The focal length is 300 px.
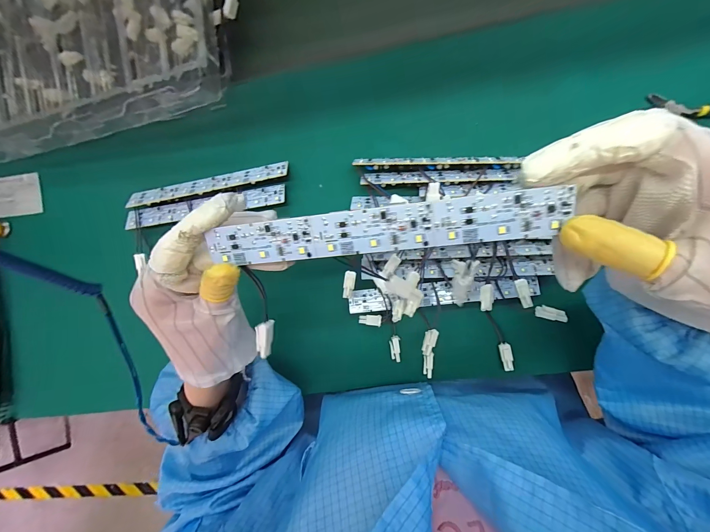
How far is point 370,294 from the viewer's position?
32.1 cm

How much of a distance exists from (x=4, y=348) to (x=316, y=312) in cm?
41.1

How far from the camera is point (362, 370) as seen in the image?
32.5 centimetres

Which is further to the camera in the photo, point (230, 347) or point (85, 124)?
point (85, 124)

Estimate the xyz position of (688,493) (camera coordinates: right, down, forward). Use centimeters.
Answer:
(22.8, 15.5, 20.4)

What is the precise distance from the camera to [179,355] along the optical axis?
0.202 meters

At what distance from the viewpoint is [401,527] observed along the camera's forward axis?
15.5cm

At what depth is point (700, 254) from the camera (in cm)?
12.0

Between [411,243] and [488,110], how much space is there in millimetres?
444

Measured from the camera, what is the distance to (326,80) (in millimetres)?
484

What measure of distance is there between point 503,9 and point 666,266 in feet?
1.574

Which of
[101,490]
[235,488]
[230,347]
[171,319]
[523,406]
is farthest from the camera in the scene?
[101,490]

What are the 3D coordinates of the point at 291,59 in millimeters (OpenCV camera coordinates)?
(-98, -319, 463)

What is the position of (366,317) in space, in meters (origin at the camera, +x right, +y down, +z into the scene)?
(0.013, 0.056, 0.323)

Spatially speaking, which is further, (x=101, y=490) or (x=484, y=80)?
(x=101, y=490)

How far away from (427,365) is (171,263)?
0.256 metres

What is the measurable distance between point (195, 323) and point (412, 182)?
23.0 centimetres

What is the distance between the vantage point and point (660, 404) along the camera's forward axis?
251 mm

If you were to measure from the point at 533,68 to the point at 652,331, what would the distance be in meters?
0.426

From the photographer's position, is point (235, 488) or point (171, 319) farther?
point (235, 488)

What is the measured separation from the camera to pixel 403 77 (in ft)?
1.630

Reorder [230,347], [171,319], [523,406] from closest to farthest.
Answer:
1. [171,319]
2. [230,347]
3. [523,406]

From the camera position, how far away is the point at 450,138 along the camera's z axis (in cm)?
51.5
